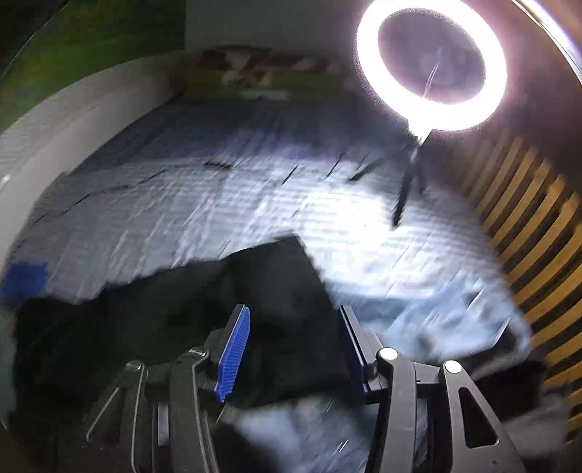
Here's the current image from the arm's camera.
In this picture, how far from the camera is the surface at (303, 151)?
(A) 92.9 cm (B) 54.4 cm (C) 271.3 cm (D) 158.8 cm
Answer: B
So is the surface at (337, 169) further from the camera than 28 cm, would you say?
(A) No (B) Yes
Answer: B
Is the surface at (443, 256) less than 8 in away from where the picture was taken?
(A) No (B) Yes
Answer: A
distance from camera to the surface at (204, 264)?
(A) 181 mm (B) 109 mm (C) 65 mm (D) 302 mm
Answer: D
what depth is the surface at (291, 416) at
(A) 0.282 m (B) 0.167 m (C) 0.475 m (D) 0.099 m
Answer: B
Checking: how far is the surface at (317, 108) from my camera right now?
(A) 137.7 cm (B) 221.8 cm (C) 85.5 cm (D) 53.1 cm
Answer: C
